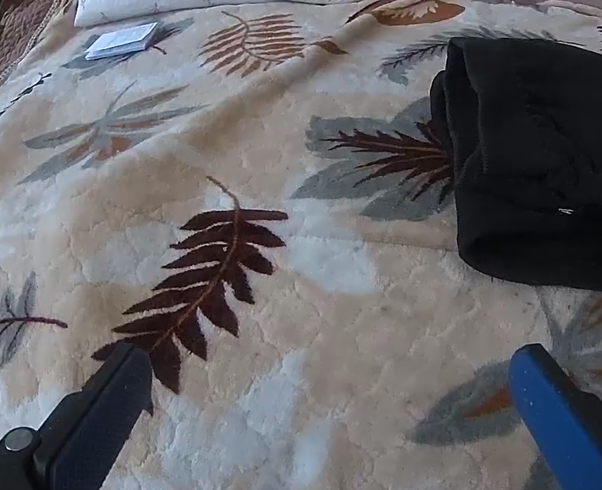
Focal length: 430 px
For the black pants and the spot at pixel (477, 43), which is farther from the camera? spot at pixel (477, 43)
What is the depth value of the leaf-patterned blanket at pixel (265, 310) (meters)? No need to be exact. Just the number. 0.20
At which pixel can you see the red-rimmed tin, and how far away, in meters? can't see any red-rimmed tin
How far into the scene is the small booklet, counting from the camera (meters)? No need to be exact. Just the number. 0.44
